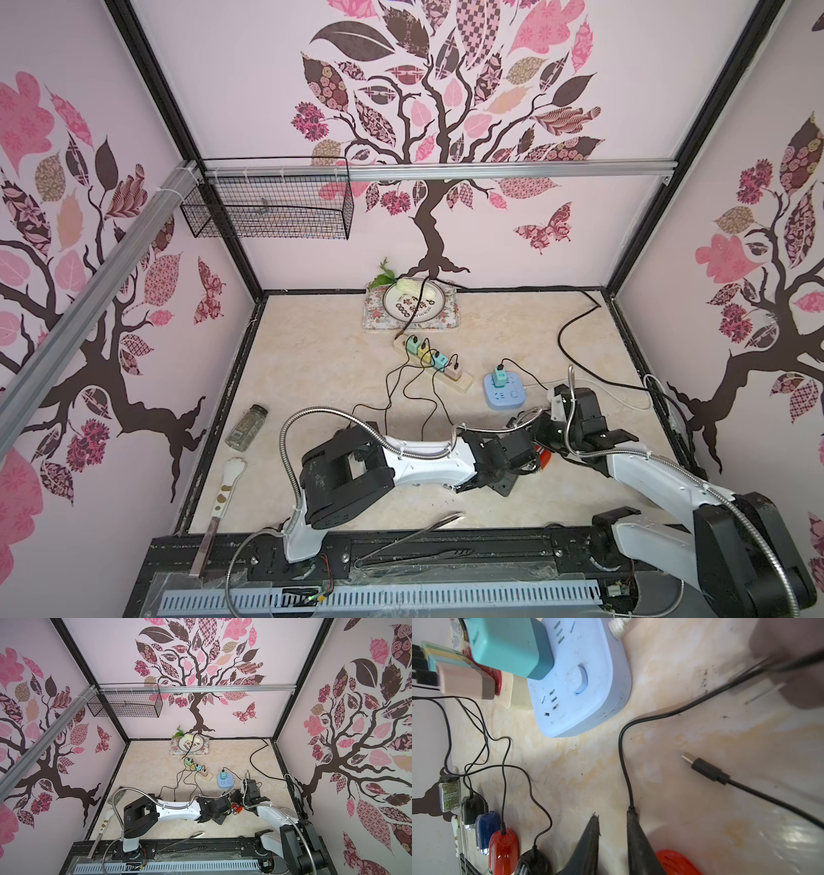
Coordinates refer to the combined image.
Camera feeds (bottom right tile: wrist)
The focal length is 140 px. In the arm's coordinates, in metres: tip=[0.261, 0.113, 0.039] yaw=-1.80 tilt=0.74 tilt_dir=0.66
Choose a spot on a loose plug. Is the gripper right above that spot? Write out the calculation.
Loose plug: at (703, 770)
Going straight down, the gripper lands at: (634, 806)
Gap right in the picture: about 0.048 m
Gap up in the picture: about 0.035 m
Picture right, in the arm's axes = (cos(yaw), sin(yaw)) = (cos(-1.80), sin(-1.80)) = (-0.227, -0.974)
Picture up, in the arm's axes = (-sin(yaw), cos(yaw)) = (0.974, -0.227)
Move = gap right * picture right + gap up * picture up = 0.048 * (-0.227, -0.974) + 0.035 * (0.974, -0.227) = (0.023, -0.055) m
New position = tip + move = (0.261, 0.113) + (0.023, -0.055) = (0.284, 0.058) m
Distance to move = sqrt(0.023^2 + (-0.055)^2) = 0.060 m
Lined up (within 0.02 m)? 0.060 >= 0.02, so no
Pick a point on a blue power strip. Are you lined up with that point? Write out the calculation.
Blue power strip: at (581, 684)
Going straight down, the gripper lands at: (634, 806)
Gap right in the picture: about -0.023 m
Gap up in the picture: about 0.087 m
Picture right, in the arm's axes = (cos(yaw), sin(yaw)) = (cos(-1.80), sin(-1.80)) = (-0.227, -0.974)
Picture up, in the arm's axes = (-sin(yaw), cos(yaw)) = (0.974, -0.227)
Move = gap right * picture right + gap up * picture up = -0.023 * (-0.227, -0.974) + 0.087 * (0.974, -0.227) = (0.090, 0.003) m
New position = tip + move = (0.261, 0.113) + (0.090, 0.003) = (0.351, 0.116) m
Distance to move = sqrt(0.090^2 + 0.003^2) = 0.090 m
Lined up (within 0.02 m)? 0.090 >= 0.02, so no
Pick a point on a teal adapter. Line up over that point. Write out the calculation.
Teal adapter: at (510, 644)
Going straight down, the gripper lands at: (634, 806)
Gap right in the picture: about -0.057 m
Gap up in the picture: about 0.109 m
Picture right, in the arm's axes = (cos(yaw), sin(yaw)) = (cos(-1.80), sin(-1.80)) = (-0.227, -0.974)
Picture up, in the arm's axes = (-sin(yaw), cos(yaw)) = (0.974, -0.227)
Move = gap right * picture right + gap up * picture up = -0.057 * (-0.227, -0.974) + 0.109 * (0.974, -0.227) = (0.119, 0.031) m
New position = tip + move = (0.261, 0.113) + (0.119, 0.031) = (0.380, 0.144) m
Distance to move = sqrt(0.119^2 + 0.031^2) = 0.123 m
Lined up already (within 0.02 m)? 0.123 >= 0.02, so no
